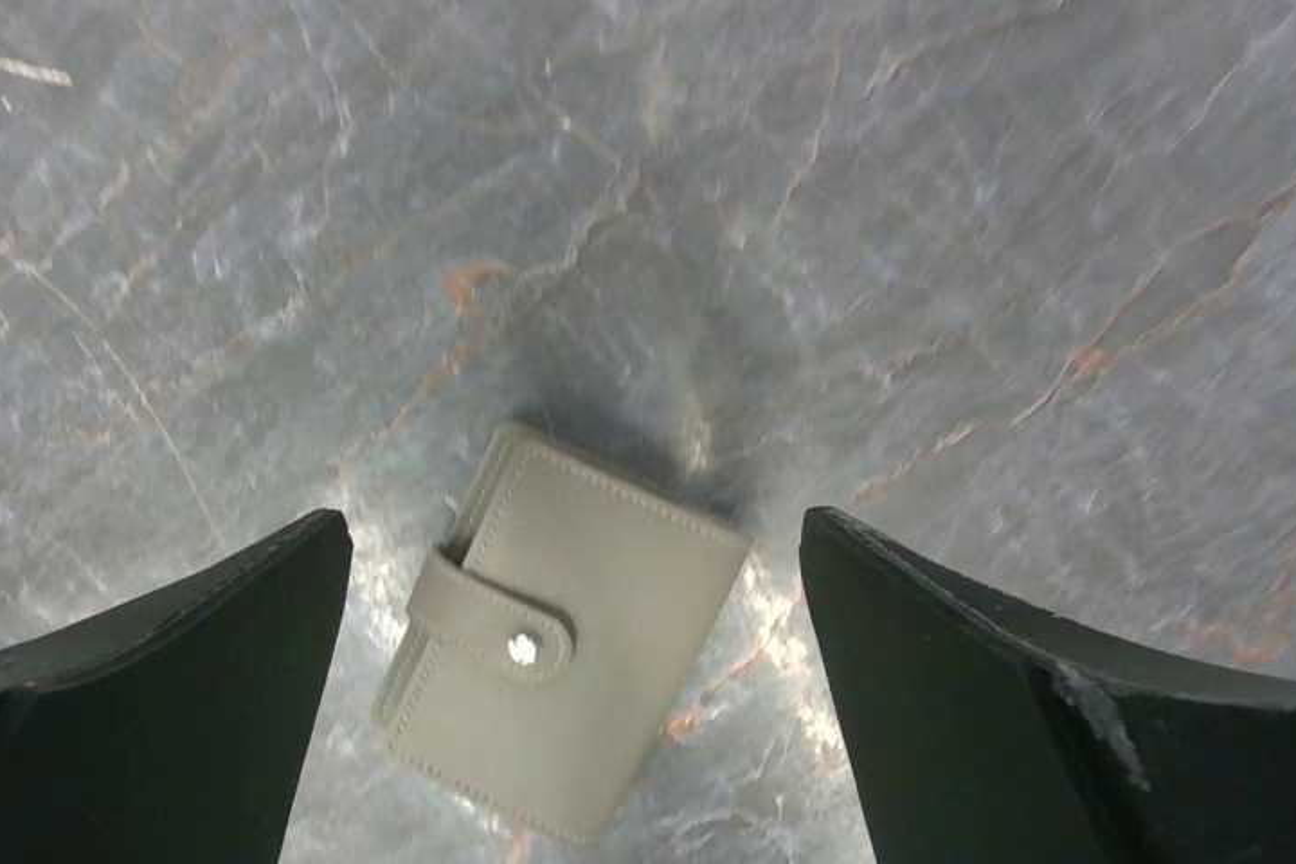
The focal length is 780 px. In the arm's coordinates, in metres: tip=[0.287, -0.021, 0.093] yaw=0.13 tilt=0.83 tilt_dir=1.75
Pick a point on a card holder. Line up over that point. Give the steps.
Card holder: pixel (569, 632)
Going straight down, the gripper lands at: (590, 483)
Error right in the image: about -0.007 m
Error up in the image: about -0.043 m
Image right, in the arm's axes = (cos(yaw), sin(yaw)) = (cos(0.13), sin(0.13)) = (0.992, 0.130)
Image up, in the arm's axes = (-sin(yaw), cos(yaw)) = (-0.130, 0.992)
Move = error right * image right + error up * image up = -0.007 * (0.992, 0.130) + (-0.043) * (-0.130, 0.992) = (-0.001, -0.044) m
Target = tip + move = (0.287, -0.021) + (-0.001, -0.044) = (0.286, -0.065) m
Distance to move = sqrt((-0.001)^2 + (-0.044)^2) = 0.044 m
Lined up before the move (within 0.02 m)? 0.044 >= 0.02, so no
